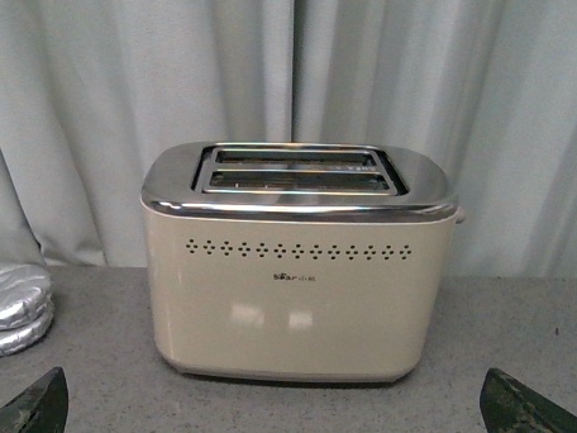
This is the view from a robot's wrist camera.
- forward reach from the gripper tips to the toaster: 26 cm
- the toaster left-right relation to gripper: right
